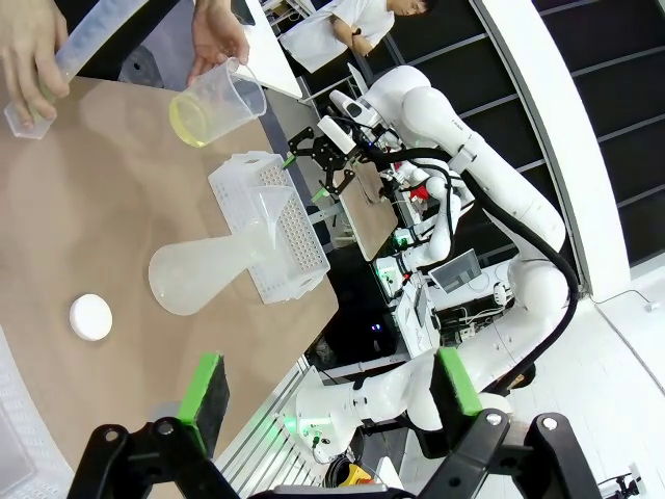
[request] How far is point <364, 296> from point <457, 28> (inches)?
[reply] Approximately 148.1 inches.
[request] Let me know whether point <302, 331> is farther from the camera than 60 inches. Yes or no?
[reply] No.
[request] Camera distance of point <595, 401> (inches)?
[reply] Approximately 99.0 inches.
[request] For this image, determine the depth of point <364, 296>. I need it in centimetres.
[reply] Approximately 198.7 centimetres.
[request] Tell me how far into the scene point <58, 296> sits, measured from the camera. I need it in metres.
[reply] Approximately 0.335 metres.
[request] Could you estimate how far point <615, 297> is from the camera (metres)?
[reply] Approximately 3.839 metres.
